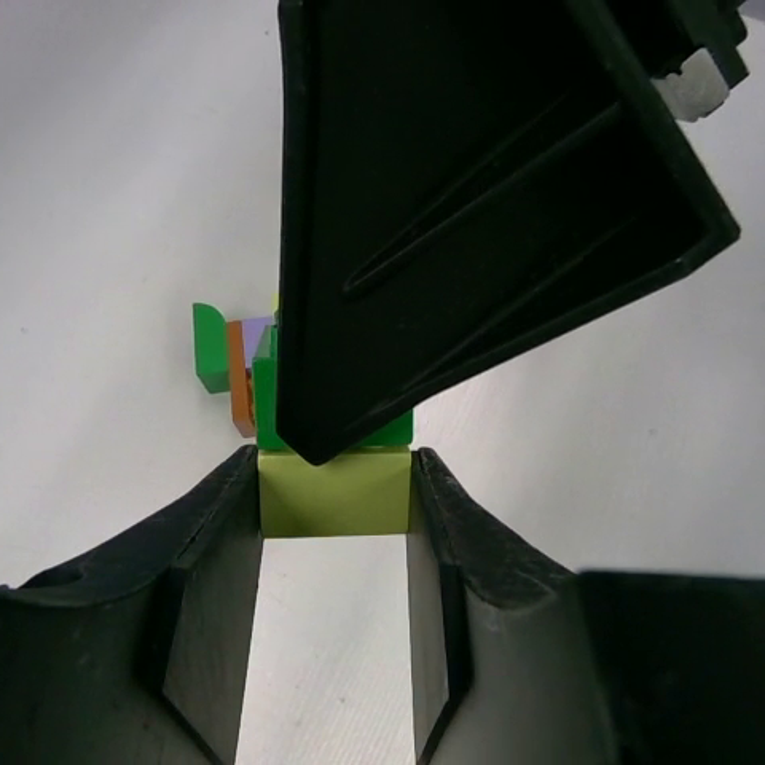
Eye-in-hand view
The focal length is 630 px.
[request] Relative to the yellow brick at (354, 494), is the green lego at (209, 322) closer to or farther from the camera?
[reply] farther
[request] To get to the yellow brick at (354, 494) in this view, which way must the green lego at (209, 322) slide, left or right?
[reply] right
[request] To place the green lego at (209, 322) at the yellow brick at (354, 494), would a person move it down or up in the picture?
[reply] down
